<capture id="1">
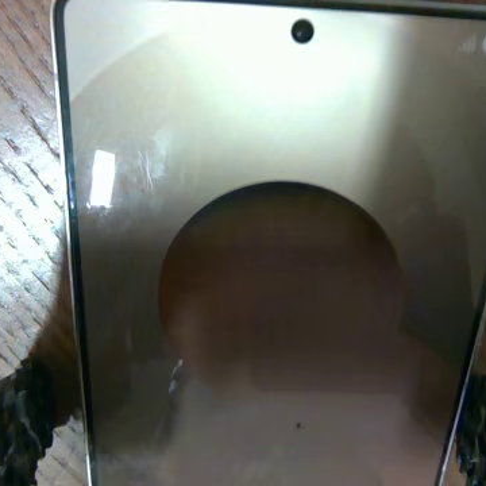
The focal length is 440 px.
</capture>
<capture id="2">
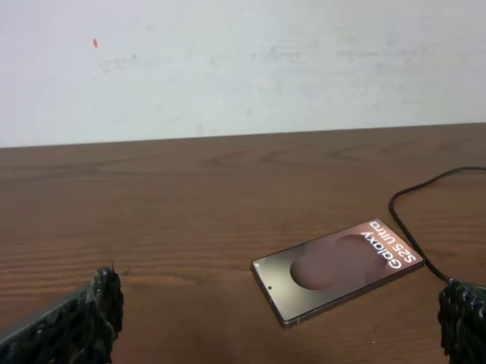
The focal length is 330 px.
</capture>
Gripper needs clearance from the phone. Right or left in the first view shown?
left

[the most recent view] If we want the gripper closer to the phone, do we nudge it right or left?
right

